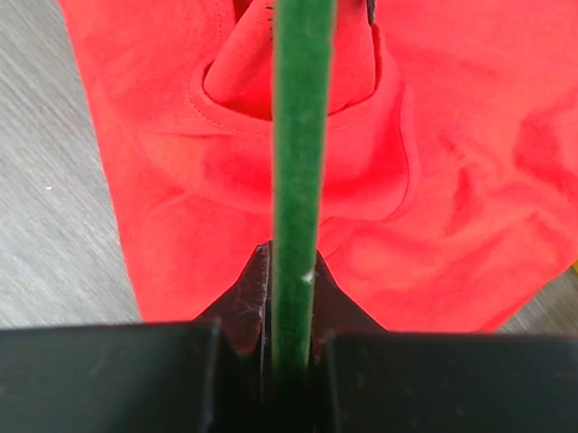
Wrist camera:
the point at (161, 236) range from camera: 10.3 in
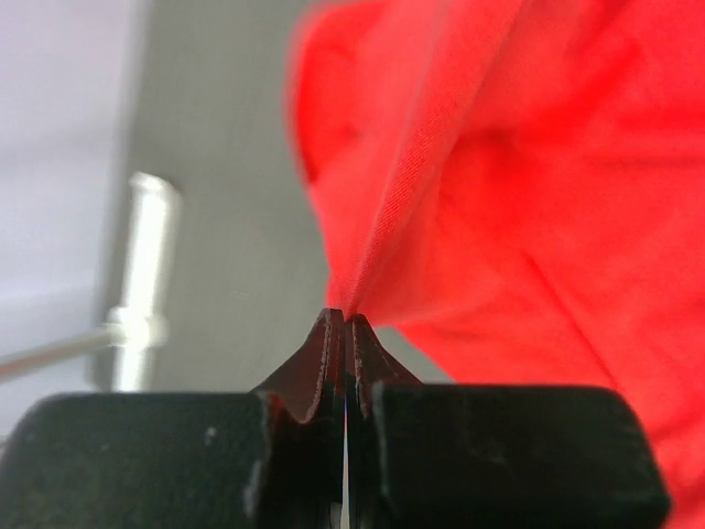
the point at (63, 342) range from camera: 17.1 in
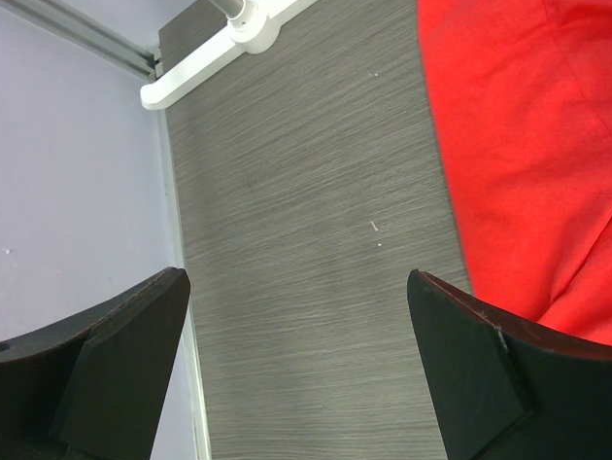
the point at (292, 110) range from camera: 16.1 in
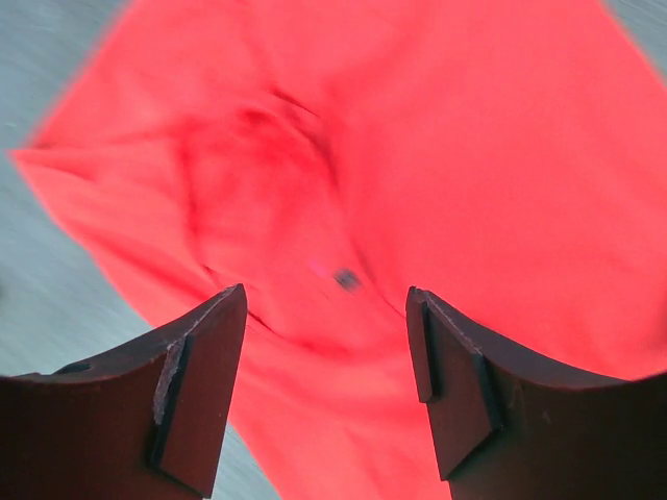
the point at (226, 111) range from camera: 14.3 in
